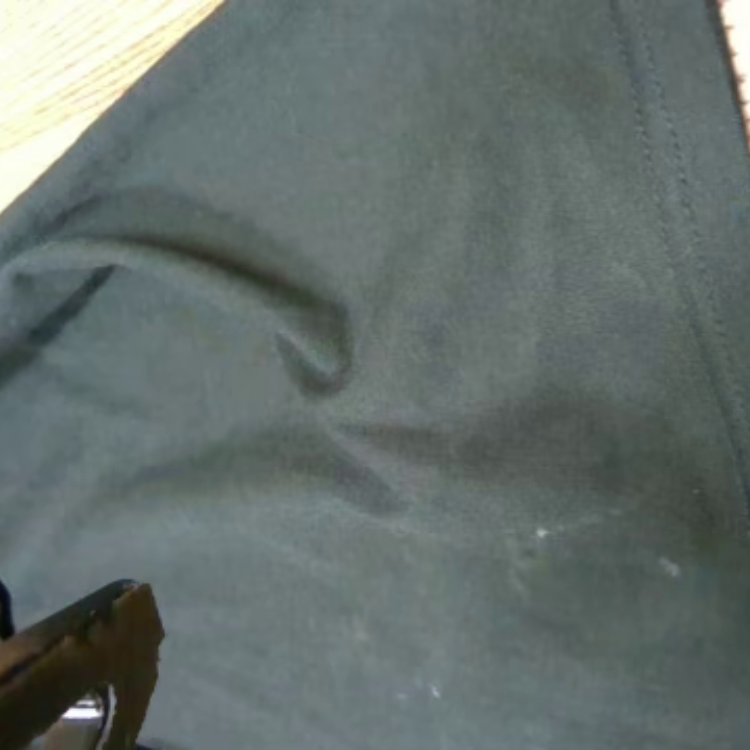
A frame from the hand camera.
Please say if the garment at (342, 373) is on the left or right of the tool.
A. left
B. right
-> A. left
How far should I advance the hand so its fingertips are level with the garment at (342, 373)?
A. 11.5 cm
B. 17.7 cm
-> A. 11.5 cm
